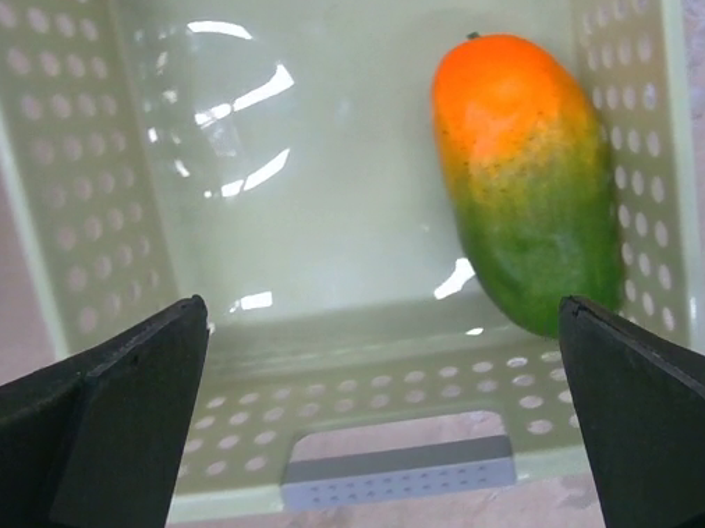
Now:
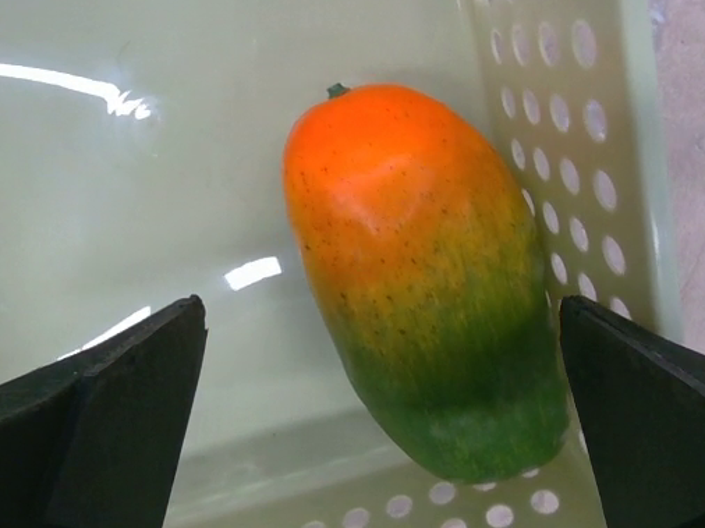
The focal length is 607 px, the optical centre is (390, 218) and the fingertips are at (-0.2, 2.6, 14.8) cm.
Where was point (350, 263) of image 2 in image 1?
[473, 142]
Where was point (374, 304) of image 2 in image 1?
[486, 170]
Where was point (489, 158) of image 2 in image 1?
[576, 89]
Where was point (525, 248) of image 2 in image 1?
[595, 150]
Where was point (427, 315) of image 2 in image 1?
[521, 181]
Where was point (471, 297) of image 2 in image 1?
[552, 173]
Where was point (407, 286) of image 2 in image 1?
[509, 159]
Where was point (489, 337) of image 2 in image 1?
[563, 203]
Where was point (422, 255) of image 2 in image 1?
[521, 140]
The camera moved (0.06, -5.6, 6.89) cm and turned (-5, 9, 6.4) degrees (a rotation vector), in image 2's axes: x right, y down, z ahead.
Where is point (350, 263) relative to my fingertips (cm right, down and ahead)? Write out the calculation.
In image 1: (473, 142)
Lens distortion: small
With the camera's turn undone = (473, 142) rotated by (5, -9, -6.4) degrees = (366, 85)
Disparity in y = 85 - 263 = -178 px
Pixels from centre = 85 - 218 = -133 px
Depth = (focal length * move down - pixels from centre * move ahead) / disparity = (607 * (-5.6) - (-133) * 6.89) / (-178) = (-3399.2 - (-916.37)) / (-178) = -2482.83 / (-178) = 13.9 cm
Right of the camera = (x - centre x) * depth / focal length = (350 - 390) * 13.9 / 607 = -0.9 cm
Down from the camera = (y - centre y) * depth / focal length = (263 - 218) * 13.9 / 607 = 1.0 cm
From the fingertips = (right, down, depth) - fingertips = (-0.9, 1.0, 13.9) - (-0.2, 2.6, 14.8) = (-0.7, -1.6, -0.9) cm
Is that point where the fingertips would close? maybe
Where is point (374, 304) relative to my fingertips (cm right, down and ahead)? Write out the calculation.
In image 1: (486, 170)
Lens distortion: small
With the camera's turn undone = (486, 170) rotated by (5, -9, -6.4) degrees = (382, 112)
Disparity in y = 112 - 304 = -192 px
Pixels from centre = 112 - 218 = -106 px
Depth = (focal length * move down - pixels from centre * move ahead) / disparity = (607 * (-5.6) - (-106) * 6.89) / (-192) = (-3399.2 - (-730.34)) / (-192) = -2668.86 / (-192) = 13.9 cm
Right of the camera = (x - centre x) * depth / focal length = (374 - 390) * 13.9 / 607 = -0.4 cm
Down from the camera = (y - centre y) * depth / focal length = (304 - 218) * 13.9 / 607 = 2.0 cm
From the fingertips = (right, down, depth) - fingertips = (-0.4, 2.0, 13.9) - (-0.2, 2.6, 14.8) = (-0.2, -0.6, -0.9) cm
Is that point where the fingertips would close? maybe
